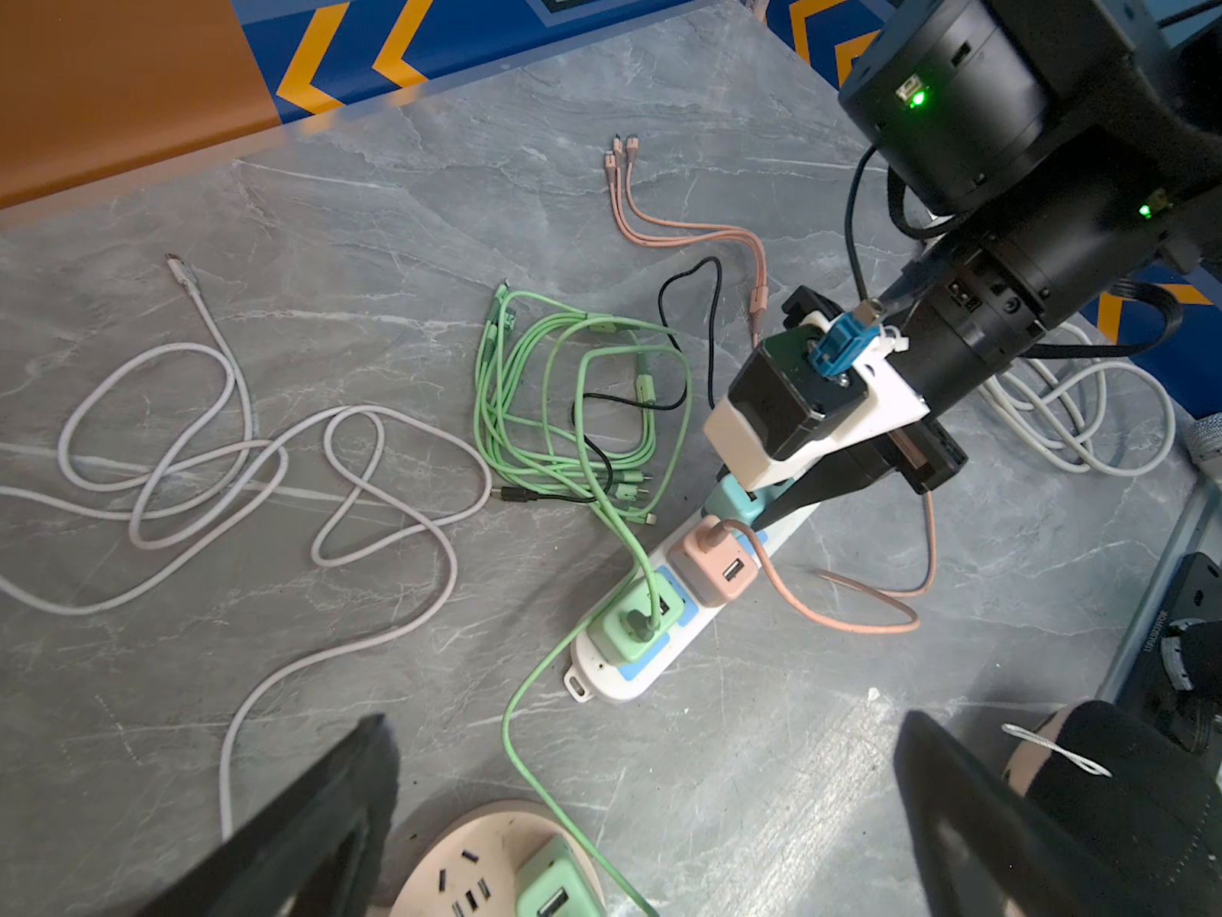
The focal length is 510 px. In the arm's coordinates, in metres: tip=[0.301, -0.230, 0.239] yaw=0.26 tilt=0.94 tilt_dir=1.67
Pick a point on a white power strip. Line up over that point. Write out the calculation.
White power strip: at (593, 676)
Where the gripper would land: (564, 729)
Offset right in the picture ≈ 0.014 m
Offset up in the picture ≈ 0.024 m
Picture right, in the arm's axes = (cos(yaw), sin(yaw)) = (cos(0.26), sin(0.26)) = (0.966, 0.257)
Picture up, in the arm's axes = (-sin(yaw), cos(yaw)) = (-0.257, 0.966)
Move = offset right × picture right + offset up × picture up = 0.014 × (0.966, 0.257) + 0.024 × (-0.257, 0.966) = (0.007, 0.027) m
Target = tip + move = (0.301, -0.230) + (0.007, 0.027) = (0.308, -0.203) m
Distance to move = √(0.007² + 0.027²) = 0.028 m
Already lined up (within 0.02 m)? 0.028 ≥ 0.02, so no
